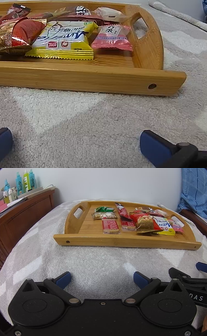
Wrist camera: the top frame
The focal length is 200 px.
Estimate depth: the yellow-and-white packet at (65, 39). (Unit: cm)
Maybe 22.3 centimetres.
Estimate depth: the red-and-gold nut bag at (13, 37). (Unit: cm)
Maybe 19.4 centimetres.
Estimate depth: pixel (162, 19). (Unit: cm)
Maybe 44.7 centimetres.
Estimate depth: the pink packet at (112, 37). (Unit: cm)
Maybe 23.3 centimetres.
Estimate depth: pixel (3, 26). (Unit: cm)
Maybe 20.2 centimetres.
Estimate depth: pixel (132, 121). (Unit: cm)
Maybe 17.4 centimetres.
